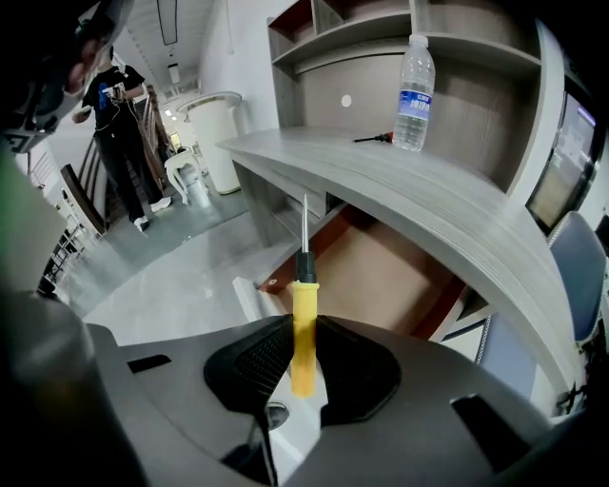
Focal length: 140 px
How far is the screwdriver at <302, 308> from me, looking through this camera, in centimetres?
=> 10.3 centimetres.
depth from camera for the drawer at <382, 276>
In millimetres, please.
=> 191 millimetres.
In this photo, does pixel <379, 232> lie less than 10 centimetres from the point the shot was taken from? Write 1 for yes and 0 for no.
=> 0
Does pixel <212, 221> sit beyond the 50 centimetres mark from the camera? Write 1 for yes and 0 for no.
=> 1
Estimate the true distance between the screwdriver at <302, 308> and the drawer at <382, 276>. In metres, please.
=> 0.143 metres.
